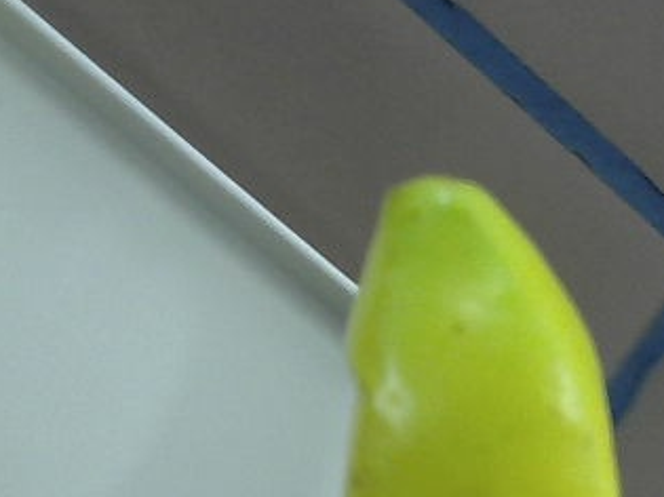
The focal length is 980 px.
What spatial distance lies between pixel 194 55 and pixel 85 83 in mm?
28

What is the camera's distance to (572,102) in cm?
27.0

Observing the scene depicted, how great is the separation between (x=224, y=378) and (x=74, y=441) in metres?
0.040

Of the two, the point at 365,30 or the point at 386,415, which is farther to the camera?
the point at 365,30

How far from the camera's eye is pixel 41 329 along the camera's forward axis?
0.251m

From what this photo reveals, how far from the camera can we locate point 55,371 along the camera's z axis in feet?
0.823

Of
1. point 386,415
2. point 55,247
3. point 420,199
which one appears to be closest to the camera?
point 386,415

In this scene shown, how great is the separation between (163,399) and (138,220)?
0.046 m

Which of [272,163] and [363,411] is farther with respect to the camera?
[272,163]

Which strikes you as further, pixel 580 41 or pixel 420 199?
pixel 580 41

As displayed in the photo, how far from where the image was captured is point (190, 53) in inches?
10.29

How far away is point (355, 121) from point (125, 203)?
63 mm

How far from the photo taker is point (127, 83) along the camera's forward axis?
25.9 cm

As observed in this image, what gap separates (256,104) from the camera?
0.860ft

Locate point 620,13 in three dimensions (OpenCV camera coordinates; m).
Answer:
(0.080, -0.065, 0.273)

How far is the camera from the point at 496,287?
14.9 centimetres

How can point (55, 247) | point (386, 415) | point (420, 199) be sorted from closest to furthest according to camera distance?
point (386, 415)
point (420, 199)
point (55, 247)

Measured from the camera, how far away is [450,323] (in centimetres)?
14.6

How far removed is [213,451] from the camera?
25.3 cm

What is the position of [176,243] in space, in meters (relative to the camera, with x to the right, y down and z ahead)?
(-0.039, -0.001, 0.255)

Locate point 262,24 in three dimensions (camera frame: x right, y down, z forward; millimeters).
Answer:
(-17, -57, 264)

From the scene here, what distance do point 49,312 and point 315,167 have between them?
0.076 meters
